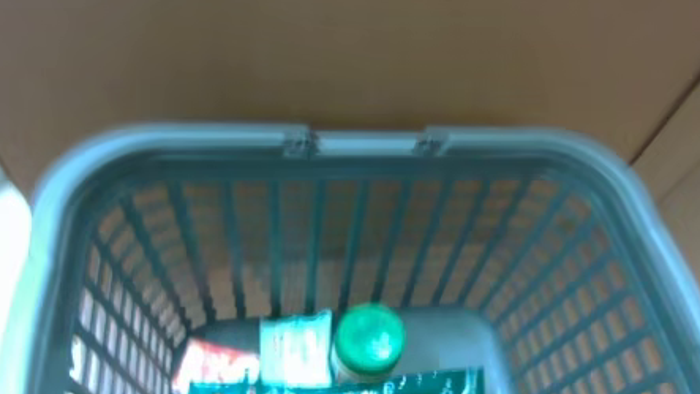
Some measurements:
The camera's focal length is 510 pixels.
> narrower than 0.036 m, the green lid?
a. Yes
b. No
b
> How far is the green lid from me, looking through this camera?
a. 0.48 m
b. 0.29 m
a
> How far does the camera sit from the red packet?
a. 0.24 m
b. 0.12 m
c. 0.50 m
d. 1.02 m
c
